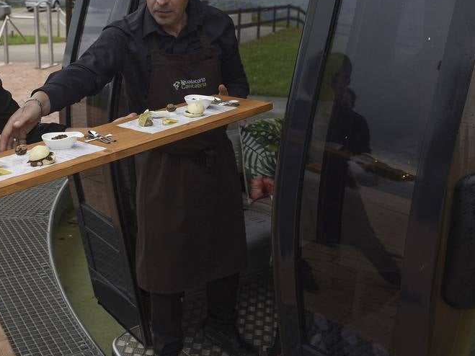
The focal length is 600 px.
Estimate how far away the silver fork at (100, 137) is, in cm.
196.3
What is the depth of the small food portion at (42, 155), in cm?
171.5
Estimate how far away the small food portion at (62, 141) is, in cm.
184.6
